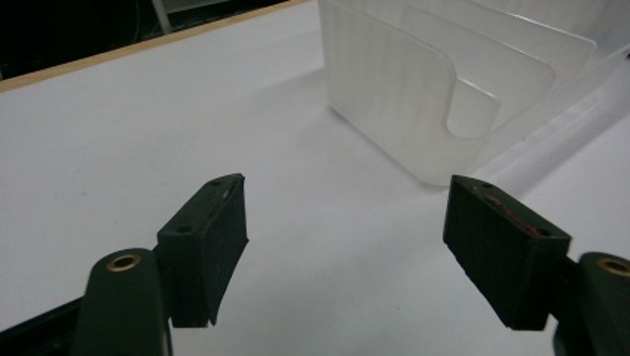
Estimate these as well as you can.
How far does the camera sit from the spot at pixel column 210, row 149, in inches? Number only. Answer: 9.4
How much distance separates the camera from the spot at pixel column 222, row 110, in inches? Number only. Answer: 10.7
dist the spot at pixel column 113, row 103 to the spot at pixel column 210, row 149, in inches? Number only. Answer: 4.5
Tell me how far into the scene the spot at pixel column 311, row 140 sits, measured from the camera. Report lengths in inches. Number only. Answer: 9.6
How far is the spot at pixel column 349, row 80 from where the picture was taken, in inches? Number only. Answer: 8.7
